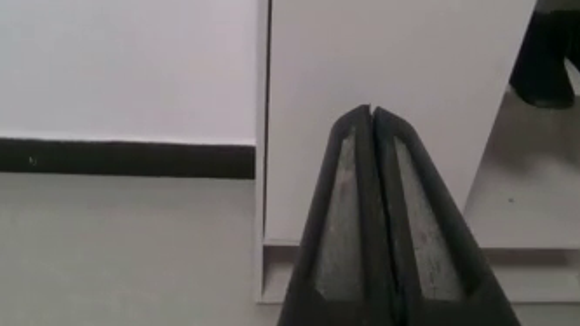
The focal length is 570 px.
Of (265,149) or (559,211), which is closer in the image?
(265,149)

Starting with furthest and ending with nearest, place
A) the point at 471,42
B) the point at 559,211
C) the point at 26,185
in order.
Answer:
1. the point at 26,185
2. the point at 559,211
3. the point at 471,42

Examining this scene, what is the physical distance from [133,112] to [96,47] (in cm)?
13.4

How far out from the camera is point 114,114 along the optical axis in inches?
40.57

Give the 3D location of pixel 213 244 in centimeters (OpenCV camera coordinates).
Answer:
(-13.2, 14.1, 100.6)

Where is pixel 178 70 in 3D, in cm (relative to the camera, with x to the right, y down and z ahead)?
(-18.7, -15.6, 97.5)

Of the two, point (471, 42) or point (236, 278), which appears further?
point (236, 278)

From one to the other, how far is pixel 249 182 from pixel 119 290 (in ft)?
1.011

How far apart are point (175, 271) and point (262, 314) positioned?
0.545ft

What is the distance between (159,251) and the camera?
99.4 centimetres

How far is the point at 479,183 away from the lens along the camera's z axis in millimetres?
933

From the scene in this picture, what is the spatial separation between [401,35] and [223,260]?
0.546 metres

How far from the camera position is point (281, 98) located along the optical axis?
2.099 feet

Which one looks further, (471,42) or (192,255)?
(192,255)

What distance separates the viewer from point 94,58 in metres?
0.957

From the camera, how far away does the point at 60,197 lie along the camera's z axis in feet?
3.485

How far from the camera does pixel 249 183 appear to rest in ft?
3.622

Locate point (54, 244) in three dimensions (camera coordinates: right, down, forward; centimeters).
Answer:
(-39.7, 13.8, 99.5)

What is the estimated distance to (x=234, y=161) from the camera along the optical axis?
1091mm

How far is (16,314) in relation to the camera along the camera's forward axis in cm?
90.3

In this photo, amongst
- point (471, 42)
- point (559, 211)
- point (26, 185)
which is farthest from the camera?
point (26, 185)

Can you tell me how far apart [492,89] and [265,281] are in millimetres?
472

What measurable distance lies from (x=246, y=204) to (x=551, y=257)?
0.556 meters
